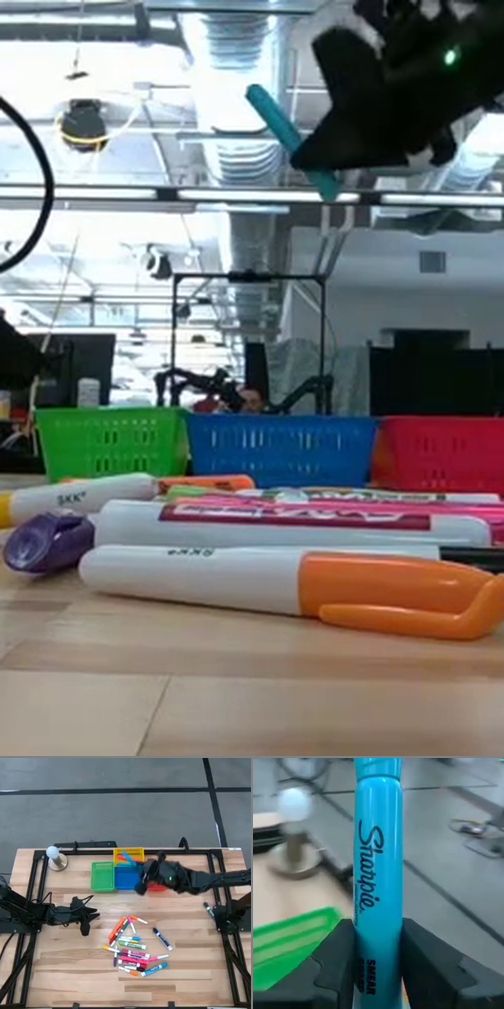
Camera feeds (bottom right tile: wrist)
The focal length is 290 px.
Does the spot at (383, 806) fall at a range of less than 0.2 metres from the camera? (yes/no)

Yes.

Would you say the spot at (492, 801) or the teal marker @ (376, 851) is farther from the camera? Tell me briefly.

The farther one is the spot at (492, 801).

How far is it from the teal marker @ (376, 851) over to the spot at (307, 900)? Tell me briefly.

Roughly 0.42 metres.

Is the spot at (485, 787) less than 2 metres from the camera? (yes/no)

No.

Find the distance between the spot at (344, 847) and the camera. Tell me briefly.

Roughly 2.36 metres from the viewpoint.

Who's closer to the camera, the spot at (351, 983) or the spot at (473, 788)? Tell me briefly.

The spot at (351, 983) is closest.

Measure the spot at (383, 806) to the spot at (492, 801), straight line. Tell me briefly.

My estimate is 4.56 metres.

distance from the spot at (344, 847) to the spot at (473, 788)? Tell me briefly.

I'd say 3.11 metres.

